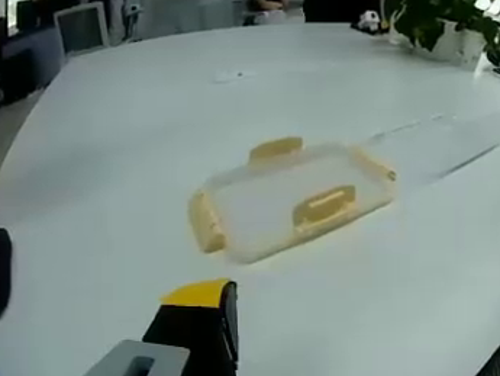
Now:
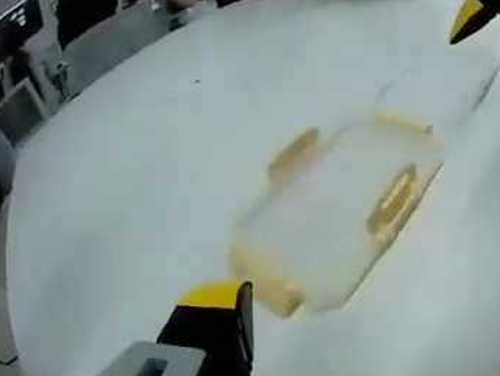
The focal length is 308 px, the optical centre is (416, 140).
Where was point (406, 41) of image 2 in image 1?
[423, 104]
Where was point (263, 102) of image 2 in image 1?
[280, 110]
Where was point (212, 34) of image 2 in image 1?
[271, 42]
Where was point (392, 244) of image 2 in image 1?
[312, 240]
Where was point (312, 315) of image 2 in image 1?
[226, 260]
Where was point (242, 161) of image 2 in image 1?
[241, 144]
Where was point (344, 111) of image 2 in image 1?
[337, 139]
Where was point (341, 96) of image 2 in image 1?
[342, 128]
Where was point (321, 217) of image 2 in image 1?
[272, 202]
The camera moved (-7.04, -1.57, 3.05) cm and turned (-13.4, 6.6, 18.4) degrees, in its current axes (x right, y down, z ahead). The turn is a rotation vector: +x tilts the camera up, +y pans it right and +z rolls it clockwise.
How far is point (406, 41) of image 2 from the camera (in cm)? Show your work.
Same point in image 1: (423, 104)
Lens distortion: small
Without the rotation = (423, 104) rotated by (13.4, -6.6, -18.4) degrees = (363, 34)
Shift in x = 363 − 406 = -43 px
Pixels from centre = 363 − 416 = -53 px
Depth = (focal length × move right − pixels from centre × move ahead) ÷ shift = (308 × (-7.04) − (-53) × 3.05) ÷ (-43) = (-2168.32 − (-161.65)) ÷ (-43) = -2006.67 ÷ (-43) = 46.7 cm
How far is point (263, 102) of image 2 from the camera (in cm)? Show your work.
Same point in image 1: (280, 110)
Lens distortion: too large to triangulate
Estimated depth ≈ 34.1 cm
